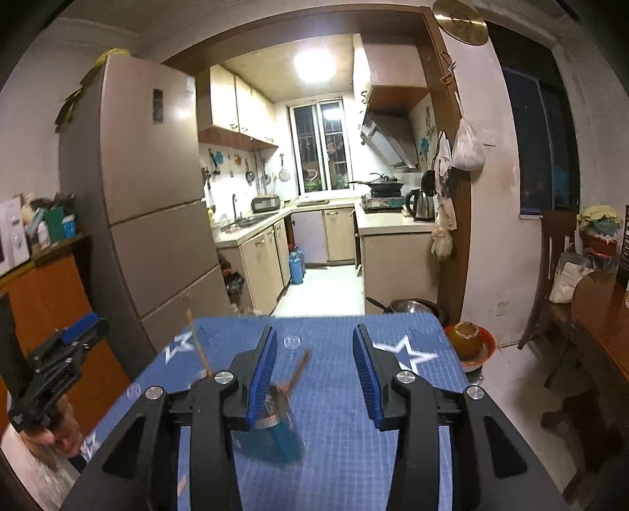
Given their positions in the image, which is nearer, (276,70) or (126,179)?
(126,179)

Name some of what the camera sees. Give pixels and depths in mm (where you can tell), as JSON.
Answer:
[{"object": "holder", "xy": [275, 429], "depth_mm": 241}, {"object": "bowl", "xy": [470, 338], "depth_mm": 1002}, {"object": "tall fridge", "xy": [149, 204], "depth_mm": 745}, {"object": "dark wooden table", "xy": [602, 315]}]

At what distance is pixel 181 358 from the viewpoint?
1.829 ft

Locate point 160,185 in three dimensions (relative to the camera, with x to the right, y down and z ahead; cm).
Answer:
(-61.2, -32.9, 79.1)

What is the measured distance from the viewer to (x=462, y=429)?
0.05 meters

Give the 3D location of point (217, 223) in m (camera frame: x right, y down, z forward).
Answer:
(-0.929, -0.435, 2.201)

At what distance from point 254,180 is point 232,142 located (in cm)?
82.3

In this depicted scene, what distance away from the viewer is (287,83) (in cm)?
219.6

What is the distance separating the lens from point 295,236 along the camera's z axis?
9.826 feet

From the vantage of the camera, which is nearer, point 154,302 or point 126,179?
point 126,179

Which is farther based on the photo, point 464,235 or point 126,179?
point 464,235

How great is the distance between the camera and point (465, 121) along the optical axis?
82.8 centimetres

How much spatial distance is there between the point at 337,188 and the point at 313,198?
386 millimetres

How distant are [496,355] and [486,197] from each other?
101.6 cm

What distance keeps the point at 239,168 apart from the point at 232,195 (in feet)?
1.57

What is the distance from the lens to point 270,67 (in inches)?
67.17

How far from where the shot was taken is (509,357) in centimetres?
112.4

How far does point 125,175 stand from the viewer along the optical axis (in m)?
0.61
